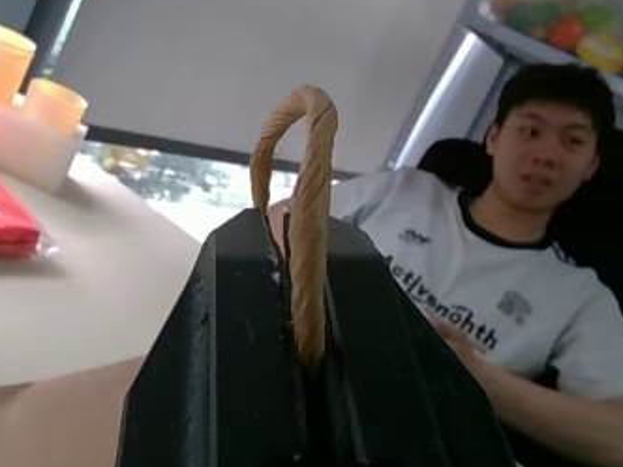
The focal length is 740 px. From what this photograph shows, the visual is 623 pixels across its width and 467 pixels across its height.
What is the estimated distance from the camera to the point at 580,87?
111.5 cm

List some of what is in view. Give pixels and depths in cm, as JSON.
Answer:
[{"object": "person", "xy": [520, 280], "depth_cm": 117.5}]

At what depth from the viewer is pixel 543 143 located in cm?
111.3

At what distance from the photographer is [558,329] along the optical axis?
1.159m

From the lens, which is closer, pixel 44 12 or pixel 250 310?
pixel 250 310

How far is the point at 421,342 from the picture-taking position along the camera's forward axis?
0.230 ft

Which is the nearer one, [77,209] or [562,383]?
[77,209]

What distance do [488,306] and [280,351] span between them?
1119 millimetres

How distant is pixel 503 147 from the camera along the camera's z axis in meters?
1.158

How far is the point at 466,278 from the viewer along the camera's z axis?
1161 mm

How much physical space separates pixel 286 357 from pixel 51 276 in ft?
1.736

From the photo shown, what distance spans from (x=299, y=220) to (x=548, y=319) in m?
1.147

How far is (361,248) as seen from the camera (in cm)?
8.0

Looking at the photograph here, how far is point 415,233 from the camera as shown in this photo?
3.889 feet

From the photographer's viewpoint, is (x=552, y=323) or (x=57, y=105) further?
(x=552, y=323)

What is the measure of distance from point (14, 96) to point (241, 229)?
682 millimetres

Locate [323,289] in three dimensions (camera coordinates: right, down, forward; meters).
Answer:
(0.001, 0.005, 0.071)

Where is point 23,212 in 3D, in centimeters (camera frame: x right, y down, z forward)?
(-23.0, -1.6, 56.6)
